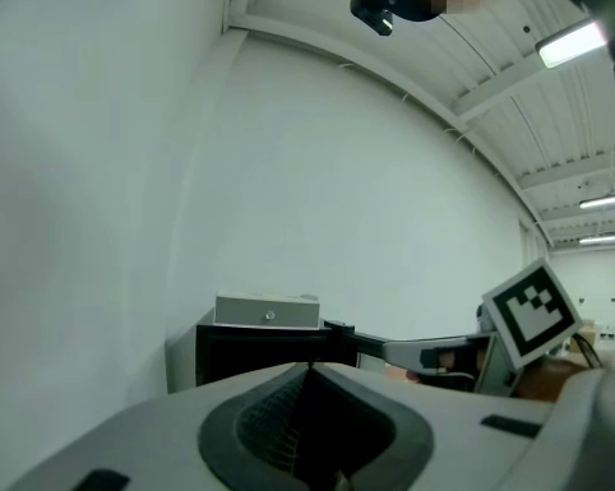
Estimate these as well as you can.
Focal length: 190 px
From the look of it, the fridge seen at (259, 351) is 39.4 cm from the camera.
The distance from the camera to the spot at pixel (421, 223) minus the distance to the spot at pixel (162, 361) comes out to 66.2 cm.
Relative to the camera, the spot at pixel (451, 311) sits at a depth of 116.8 cm.
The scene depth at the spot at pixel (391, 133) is 125.1 cm.
